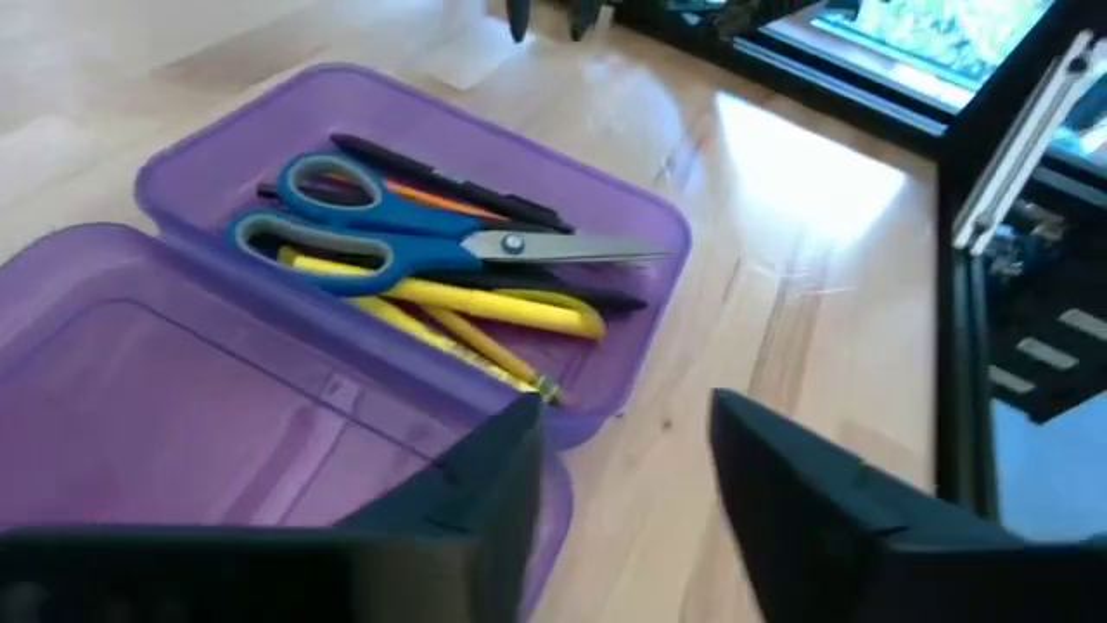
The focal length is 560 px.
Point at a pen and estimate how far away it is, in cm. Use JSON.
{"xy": [512, 206], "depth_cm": 29.7}
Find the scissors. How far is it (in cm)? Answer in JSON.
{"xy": [421, 239], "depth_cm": 24.8}
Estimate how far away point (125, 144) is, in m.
0.287
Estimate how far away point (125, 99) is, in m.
0.307
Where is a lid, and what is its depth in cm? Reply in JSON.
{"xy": [194, 416], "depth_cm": 21.0}
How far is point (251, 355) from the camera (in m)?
0.229
